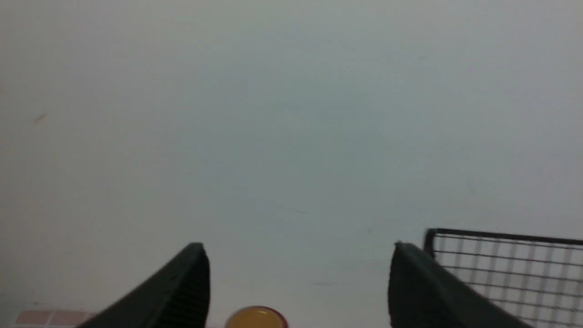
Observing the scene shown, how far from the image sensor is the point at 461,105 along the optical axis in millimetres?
426

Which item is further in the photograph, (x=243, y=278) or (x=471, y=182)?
(x=243, y=278)

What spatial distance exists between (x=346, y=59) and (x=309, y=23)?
5.2cm

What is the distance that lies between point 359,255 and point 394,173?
113 millimetres

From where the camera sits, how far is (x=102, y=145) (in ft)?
1.581

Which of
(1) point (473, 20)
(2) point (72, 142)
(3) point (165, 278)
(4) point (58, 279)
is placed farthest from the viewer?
(4) point (58, 279)

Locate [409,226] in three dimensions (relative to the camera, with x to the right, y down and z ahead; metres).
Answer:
(0.135, 0.066, 0.478)

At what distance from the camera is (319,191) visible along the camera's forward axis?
475mm

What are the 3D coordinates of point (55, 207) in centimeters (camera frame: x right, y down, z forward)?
(-29.8, 4.8, 51.9)

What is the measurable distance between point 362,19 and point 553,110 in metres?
0.215

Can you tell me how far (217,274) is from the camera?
53.1 centimetres

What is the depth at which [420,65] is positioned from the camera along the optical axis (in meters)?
0.417

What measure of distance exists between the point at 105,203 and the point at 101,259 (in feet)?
0.278

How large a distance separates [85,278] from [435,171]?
470 mm

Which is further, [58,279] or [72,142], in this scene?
[58,279]

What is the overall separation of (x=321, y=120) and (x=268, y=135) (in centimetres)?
6.2

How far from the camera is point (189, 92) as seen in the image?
0.449 meters

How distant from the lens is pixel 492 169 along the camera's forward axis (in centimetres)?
44.5

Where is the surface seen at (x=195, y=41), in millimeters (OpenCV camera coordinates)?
(-102, -133, 430)

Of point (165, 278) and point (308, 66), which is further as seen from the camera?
point (308, 66)

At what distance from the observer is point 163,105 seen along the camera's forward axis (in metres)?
0.457

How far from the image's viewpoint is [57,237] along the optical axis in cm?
53.7

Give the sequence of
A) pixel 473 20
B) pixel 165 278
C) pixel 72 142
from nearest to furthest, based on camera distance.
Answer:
pixel 165 278 < pixel 473 20 < pixel 72 142
